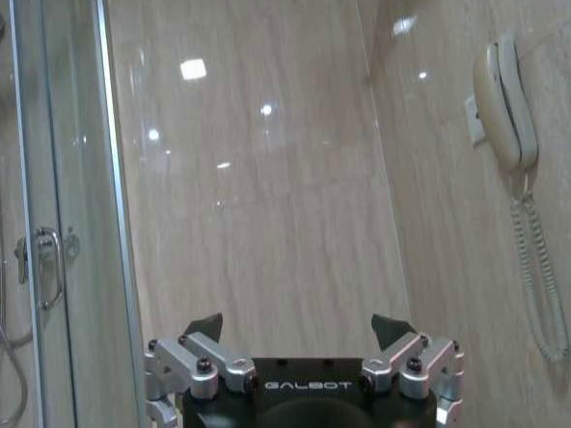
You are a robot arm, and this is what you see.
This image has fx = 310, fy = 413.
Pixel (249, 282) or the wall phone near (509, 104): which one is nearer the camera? The wall phone near (509, 104).
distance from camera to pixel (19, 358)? 1.15 m.
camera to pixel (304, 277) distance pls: 1.29 m.
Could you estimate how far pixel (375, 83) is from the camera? 1.35 m.
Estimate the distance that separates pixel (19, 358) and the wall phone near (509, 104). 1.65 m.
